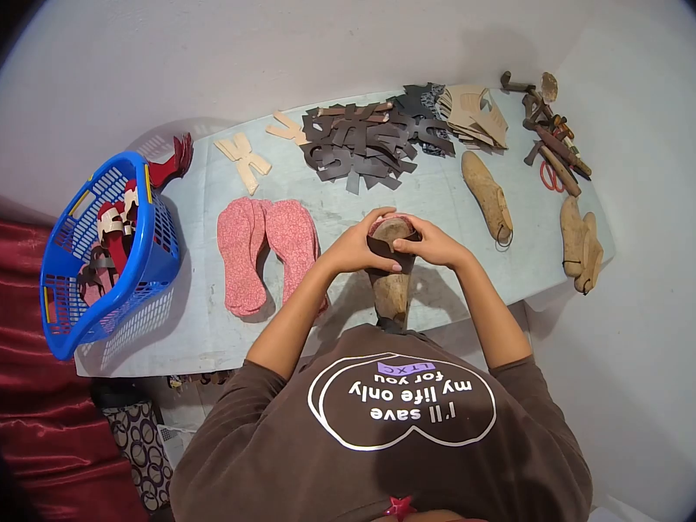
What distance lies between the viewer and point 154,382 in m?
1.127

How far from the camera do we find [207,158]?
0.682 m

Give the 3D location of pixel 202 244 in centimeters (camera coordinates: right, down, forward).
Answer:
(-37.9, -4.2, 62.3)

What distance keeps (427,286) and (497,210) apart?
0.816ft

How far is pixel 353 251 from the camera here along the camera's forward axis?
0.402 meters

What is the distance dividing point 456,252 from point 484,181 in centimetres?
30.7

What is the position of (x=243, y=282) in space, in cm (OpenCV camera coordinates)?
(-22.0, 4.5, 53.3)

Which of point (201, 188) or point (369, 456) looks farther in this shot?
point (201, 188)

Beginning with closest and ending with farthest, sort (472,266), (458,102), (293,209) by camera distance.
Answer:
(472,266)
(293,209)
(458,102)

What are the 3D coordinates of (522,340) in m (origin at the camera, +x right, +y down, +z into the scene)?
(0.254, 0.116, 0.320)

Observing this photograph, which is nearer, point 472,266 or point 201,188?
point 472,266

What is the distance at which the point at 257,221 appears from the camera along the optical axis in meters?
0.571

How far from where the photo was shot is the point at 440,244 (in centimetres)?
38.1

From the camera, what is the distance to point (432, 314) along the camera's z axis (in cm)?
56.1

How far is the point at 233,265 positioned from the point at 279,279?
11.2 cm

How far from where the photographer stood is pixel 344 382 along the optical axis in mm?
211

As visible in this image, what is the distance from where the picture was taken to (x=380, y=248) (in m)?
0.422

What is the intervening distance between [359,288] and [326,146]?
37.3 cm

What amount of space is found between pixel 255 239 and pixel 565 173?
2.897 ft

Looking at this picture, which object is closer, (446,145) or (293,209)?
(293,209)

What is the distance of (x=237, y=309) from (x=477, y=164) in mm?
674

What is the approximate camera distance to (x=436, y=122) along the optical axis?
2.061 feet

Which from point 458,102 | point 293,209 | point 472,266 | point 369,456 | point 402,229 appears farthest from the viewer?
point 458,102
